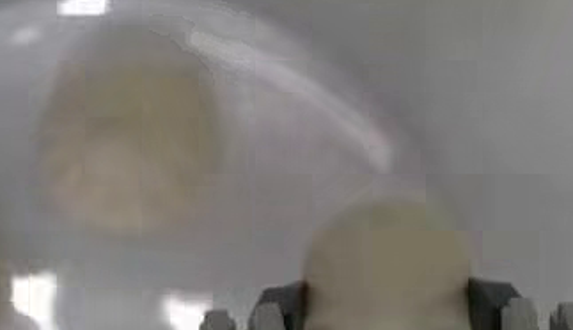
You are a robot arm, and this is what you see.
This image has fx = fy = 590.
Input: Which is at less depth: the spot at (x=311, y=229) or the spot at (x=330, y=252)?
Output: spot at (x=330, y=252)
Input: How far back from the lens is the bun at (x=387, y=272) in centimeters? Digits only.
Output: 22.8
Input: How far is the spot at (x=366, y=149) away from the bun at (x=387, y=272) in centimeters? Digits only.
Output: 9.6
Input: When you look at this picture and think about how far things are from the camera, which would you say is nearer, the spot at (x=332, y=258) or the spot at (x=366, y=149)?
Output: spot at (x=332, y=258)
